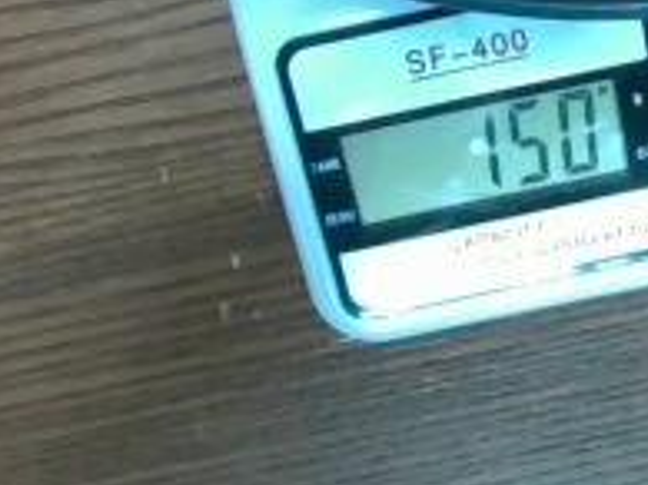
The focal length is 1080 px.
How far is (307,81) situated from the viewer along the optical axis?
202 mm

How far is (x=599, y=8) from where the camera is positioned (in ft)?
0.376

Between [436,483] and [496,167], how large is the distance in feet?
0.249

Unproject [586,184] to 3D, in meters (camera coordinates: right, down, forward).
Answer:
(0.051, -0.011, 0.203)

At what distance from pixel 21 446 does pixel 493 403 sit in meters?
0.103

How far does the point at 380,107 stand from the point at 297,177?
0.021 meters

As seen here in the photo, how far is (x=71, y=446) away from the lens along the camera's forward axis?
24.6 centimetres

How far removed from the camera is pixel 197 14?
0.222m

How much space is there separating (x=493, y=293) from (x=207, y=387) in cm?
6.7

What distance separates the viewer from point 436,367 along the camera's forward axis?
9.12 inches

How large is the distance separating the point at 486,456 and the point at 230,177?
8.1 cm

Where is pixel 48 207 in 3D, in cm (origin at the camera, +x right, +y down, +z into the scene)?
(-5.5, -0.7, 23.5)

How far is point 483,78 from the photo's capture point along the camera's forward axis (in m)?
0.198

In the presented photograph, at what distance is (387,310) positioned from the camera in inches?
8.48

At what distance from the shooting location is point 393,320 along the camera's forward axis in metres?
0.216

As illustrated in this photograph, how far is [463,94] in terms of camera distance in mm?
200

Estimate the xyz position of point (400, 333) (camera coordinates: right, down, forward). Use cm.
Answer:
(1.6, 1.8, 21.7)
